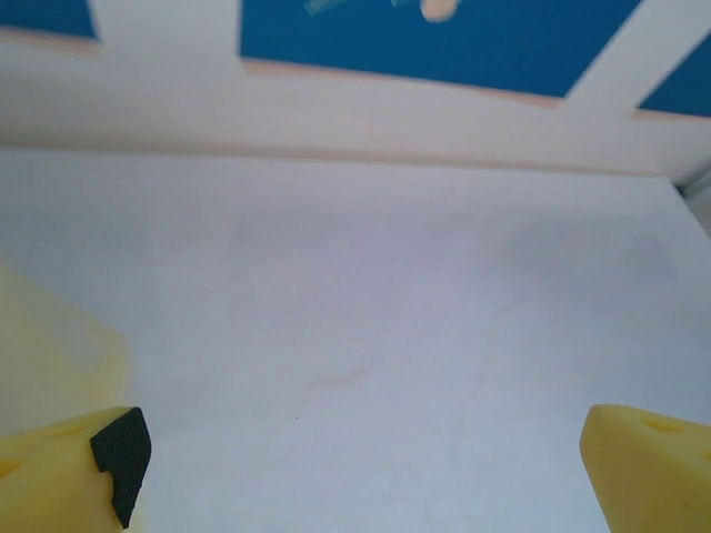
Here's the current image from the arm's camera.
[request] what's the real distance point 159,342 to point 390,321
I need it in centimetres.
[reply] About 23.1cm, straight-line.
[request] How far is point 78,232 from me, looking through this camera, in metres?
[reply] Somewhere near 0.434m.
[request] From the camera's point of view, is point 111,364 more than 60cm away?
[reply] No.
